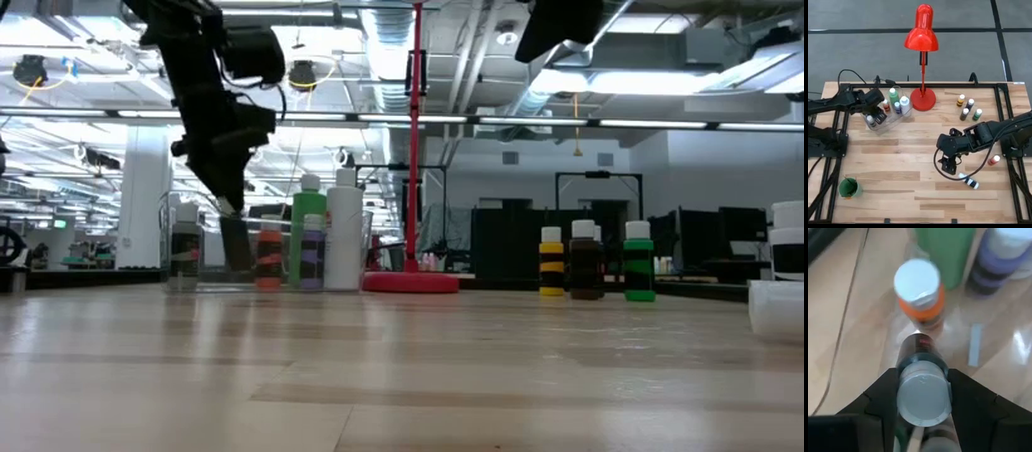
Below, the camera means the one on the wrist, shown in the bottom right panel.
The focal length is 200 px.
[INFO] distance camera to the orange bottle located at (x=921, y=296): 12 centimetres.
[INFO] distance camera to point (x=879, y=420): 5 centimetres.
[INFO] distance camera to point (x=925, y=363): 10 centimetres.
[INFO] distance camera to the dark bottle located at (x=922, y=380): 9 centimetres.
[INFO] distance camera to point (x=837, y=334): 23 centimetres.
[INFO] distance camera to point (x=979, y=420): 7 centimetres.
